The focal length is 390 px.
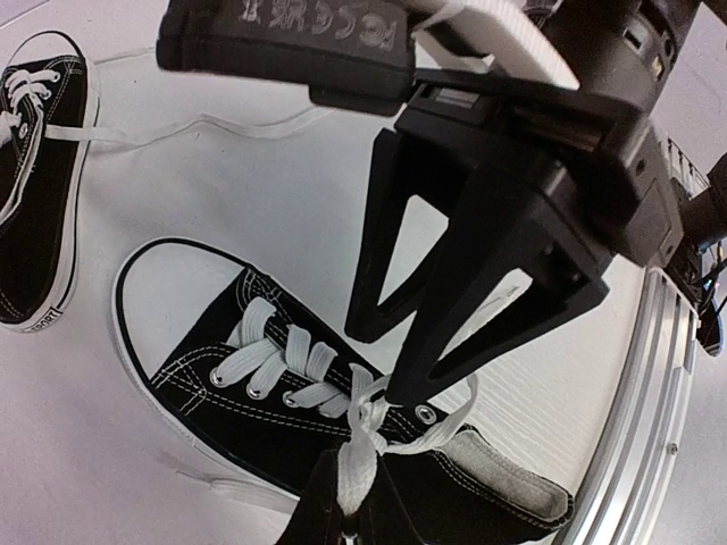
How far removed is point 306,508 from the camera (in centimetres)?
6.5

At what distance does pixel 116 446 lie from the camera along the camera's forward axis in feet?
0.524

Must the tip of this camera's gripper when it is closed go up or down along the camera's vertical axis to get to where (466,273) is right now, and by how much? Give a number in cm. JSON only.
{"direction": "up", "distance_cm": 5.0}

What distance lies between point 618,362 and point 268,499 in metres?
0.287

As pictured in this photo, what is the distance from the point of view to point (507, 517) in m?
0.150

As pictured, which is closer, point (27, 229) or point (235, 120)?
point (27, 229)

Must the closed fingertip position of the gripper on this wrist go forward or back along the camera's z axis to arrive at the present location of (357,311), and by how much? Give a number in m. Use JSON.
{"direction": "forward", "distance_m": 0.049}

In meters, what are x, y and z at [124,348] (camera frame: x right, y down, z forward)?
(-0.107, 0.038, 0.156)

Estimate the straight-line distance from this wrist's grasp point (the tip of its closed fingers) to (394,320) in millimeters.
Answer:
69

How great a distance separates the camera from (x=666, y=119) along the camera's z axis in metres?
0.428

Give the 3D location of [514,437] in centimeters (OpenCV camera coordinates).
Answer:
(10.4, 11.1, 21.9)

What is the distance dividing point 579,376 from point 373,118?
0.262 metres

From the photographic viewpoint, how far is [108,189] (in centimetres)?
21.6

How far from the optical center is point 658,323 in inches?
11.46

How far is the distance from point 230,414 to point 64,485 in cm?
11.1

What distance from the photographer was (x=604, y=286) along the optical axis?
10.2 cm

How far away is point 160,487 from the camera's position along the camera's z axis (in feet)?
0.518

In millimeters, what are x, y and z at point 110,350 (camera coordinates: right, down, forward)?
(-133, 46, 179)

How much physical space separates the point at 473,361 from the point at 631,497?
9.56 inches

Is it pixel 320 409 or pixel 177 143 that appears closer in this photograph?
pixel 320 409

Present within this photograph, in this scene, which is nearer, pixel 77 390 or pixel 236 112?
pixel 77 390

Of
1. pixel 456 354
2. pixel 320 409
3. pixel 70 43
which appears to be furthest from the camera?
pixel 70 43

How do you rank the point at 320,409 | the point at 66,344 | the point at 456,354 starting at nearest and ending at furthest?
the point at 456,354 → the point at 320,409 → the point at 66,344

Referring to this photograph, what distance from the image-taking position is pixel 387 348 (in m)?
0.224

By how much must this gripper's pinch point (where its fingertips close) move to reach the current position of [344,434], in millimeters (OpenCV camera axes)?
(-4, 23, 68)

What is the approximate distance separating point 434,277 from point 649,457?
293 mm

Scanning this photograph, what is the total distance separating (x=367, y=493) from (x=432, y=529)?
0.118 metres
